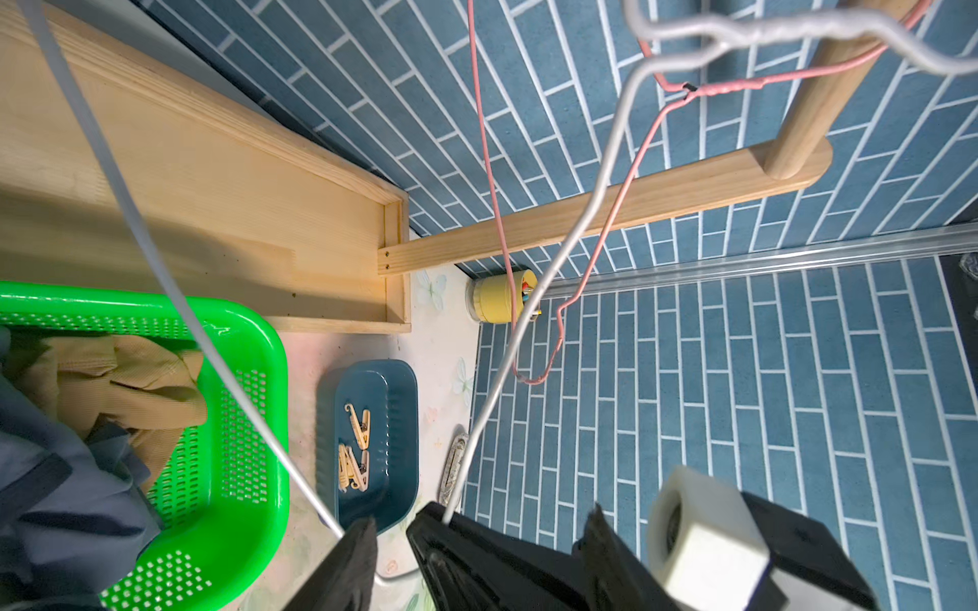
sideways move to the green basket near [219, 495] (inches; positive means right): -11.4
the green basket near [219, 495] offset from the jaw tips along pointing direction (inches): 7.9
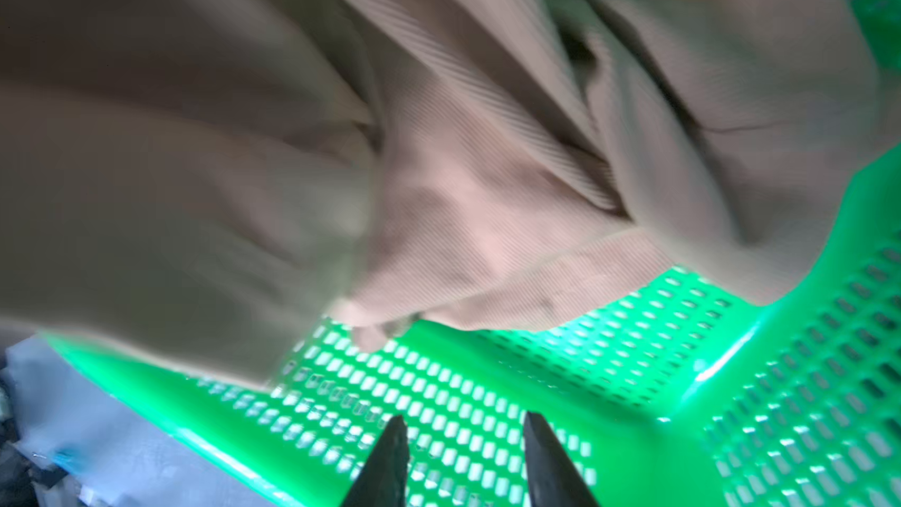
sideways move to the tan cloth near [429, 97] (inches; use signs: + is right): -0.4
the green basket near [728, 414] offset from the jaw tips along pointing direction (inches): 2.0
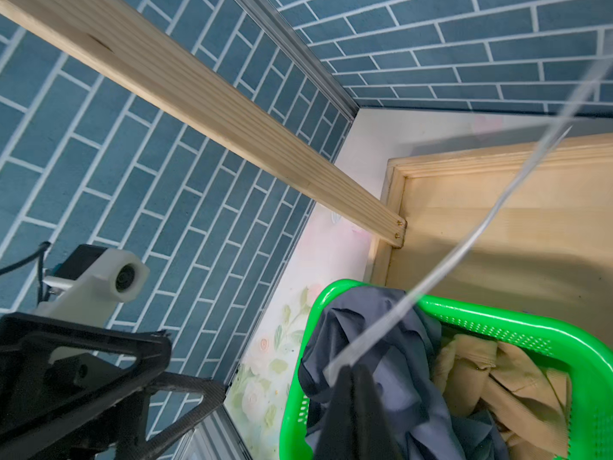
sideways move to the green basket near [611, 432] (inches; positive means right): 9.0
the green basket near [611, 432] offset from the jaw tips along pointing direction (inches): 3.3
